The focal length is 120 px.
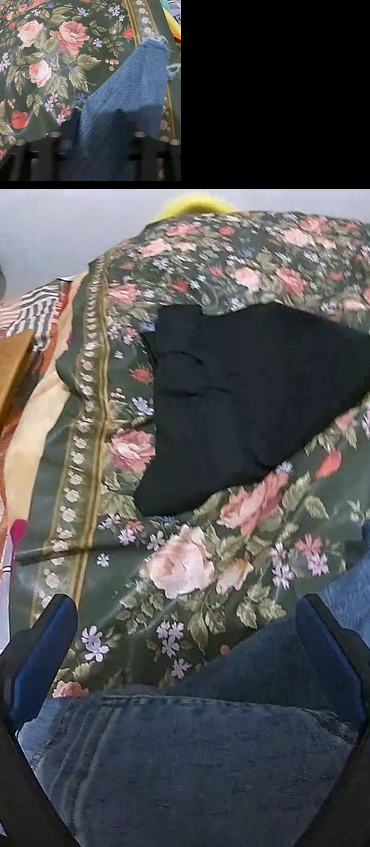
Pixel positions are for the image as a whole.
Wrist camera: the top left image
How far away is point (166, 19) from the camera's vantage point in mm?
135

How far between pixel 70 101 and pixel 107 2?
0.659 feet

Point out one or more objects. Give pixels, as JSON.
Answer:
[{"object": "jeans", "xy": [128, 76]}]

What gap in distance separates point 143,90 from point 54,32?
0.151 meters

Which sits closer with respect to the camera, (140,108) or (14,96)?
(140,108)

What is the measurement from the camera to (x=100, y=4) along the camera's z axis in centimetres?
19.1

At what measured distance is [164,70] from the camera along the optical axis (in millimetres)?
124

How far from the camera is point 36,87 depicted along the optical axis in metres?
0.152

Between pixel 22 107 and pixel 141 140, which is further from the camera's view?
pixel 22 107

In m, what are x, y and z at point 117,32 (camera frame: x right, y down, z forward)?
(0.042, -0.092, 0.168)

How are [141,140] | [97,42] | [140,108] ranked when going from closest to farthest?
[141,140] < [140,108] < [97,42]

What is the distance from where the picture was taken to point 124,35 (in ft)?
0.530

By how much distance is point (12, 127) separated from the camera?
137 mm

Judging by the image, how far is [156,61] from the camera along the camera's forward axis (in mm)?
127

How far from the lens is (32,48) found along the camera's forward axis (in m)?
0.154

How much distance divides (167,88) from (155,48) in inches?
2.18

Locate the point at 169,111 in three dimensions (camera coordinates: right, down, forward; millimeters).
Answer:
(93, 26, 115)
